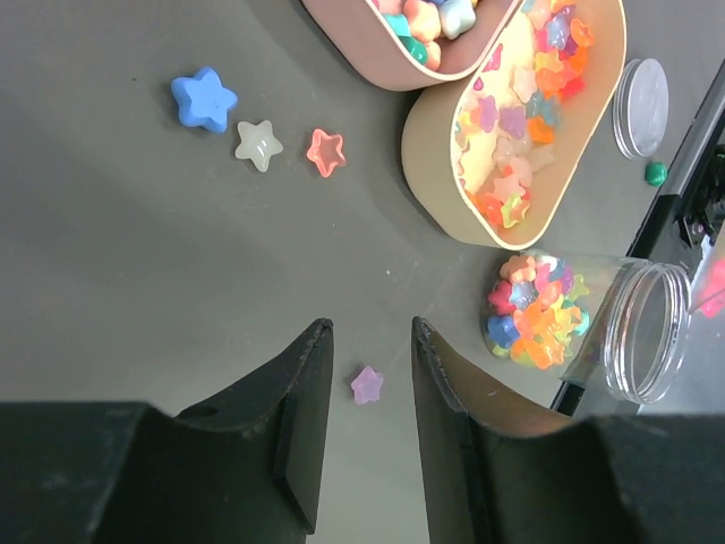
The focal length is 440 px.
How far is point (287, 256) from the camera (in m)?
0.211
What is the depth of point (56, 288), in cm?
15.7
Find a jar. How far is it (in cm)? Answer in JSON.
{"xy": [568, 316], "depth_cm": 27.0}
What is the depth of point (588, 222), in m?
0.381
